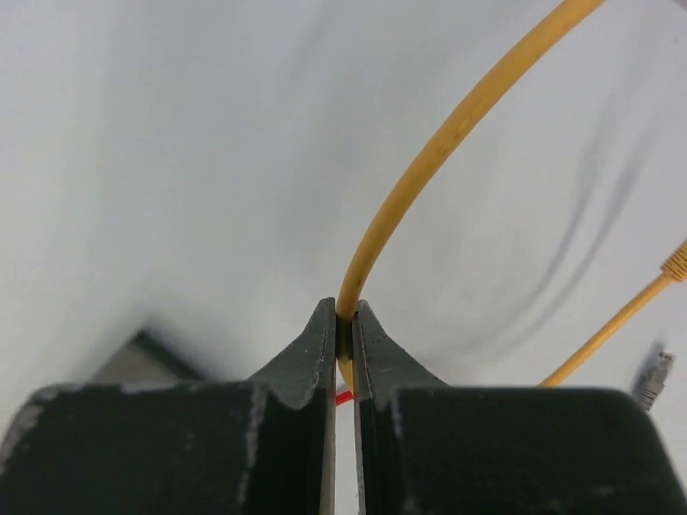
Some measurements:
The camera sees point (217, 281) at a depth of 24cm.
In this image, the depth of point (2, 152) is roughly 21cm.
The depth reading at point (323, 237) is 24cm.
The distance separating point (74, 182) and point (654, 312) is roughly 37cm.
